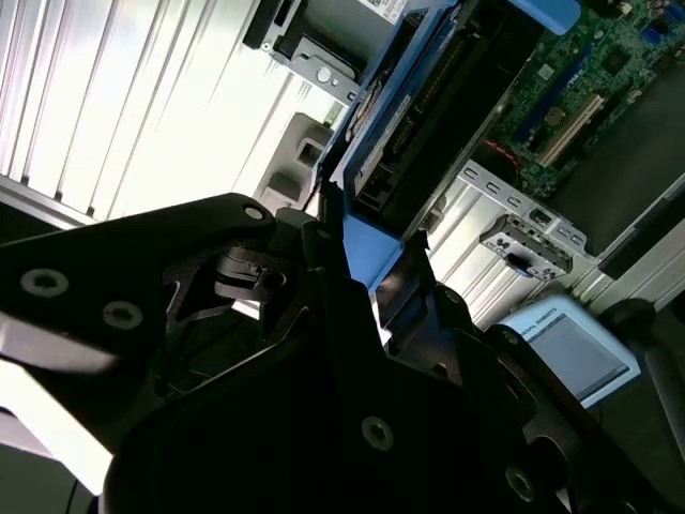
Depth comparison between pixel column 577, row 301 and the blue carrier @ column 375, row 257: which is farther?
Pixel column 577, row 301 is further away.

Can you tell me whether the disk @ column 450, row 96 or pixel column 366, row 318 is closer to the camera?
Looks like pixel column 366, row 318.

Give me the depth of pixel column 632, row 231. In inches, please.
Its depth is about 13.8 inches.

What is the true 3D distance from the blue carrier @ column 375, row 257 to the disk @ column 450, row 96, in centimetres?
roughly 5.4 centimetres

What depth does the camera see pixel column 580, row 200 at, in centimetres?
Roughly 43.7 centimetres from the viewpoint.

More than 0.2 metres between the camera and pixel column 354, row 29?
yes

